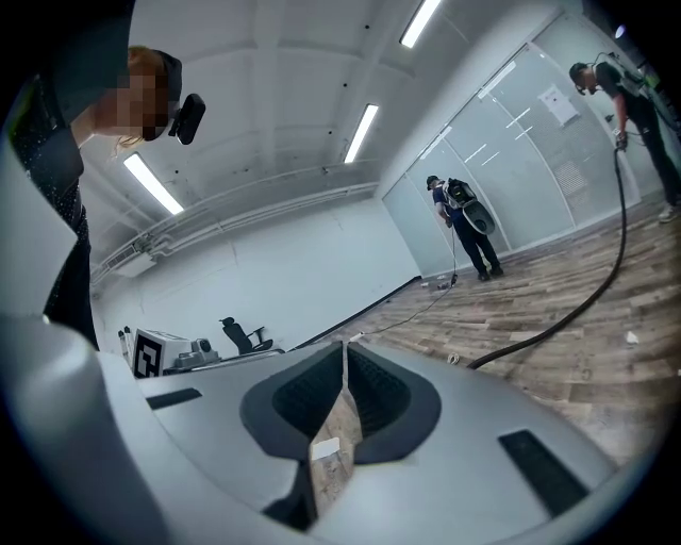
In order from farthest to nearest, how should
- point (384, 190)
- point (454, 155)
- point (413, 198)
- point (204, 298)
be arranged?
point (384, 190), point (413, 198), point (204, 298), point (454, 155)

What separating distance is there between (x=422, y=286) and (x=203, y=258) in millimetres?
4978

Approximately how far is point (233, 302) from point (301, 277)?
1.577 metres

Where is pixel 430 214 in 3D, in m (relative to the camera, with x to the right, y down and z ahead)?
(1.982, -1.209, 3.257)

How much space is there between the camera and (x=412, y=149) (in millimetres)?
2837

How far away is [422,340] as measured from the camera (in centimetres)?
145.2

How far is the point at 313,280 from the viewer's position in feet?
11.739

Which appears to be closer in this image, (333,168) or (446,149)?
(446,149)

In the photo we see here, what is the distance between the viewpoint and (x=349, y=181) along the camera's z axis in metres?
4.193

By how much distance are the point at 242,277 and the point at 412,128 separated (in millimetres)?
4806

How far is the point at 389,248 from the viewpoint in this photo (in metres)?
4.299

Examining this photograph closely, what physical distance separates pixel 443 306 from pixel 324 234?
9.801 feet

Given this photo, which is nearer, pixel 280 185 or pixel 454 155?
pixel 454 155

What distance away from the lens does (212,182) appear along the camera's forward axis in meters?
2.682

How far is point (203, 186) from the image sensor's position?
8.395 ft

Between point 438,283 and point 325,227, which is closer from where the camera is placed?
point 438,283

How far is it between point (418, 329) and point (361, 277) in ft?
7.544

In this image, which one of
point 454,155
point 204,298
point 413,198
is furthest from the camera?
point 413,198

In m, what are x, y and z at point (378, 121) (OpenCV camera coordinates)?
(0.826, -3.363, 2.889)

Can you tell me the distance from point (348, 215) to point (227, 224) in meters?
2.915

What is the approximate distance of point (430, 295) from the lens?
102.64 inches

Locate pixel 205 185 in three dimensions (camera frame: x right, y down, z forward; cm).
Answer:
(-297.1, -179.8, 264.6)

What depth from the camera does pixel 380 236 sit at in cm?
430.5
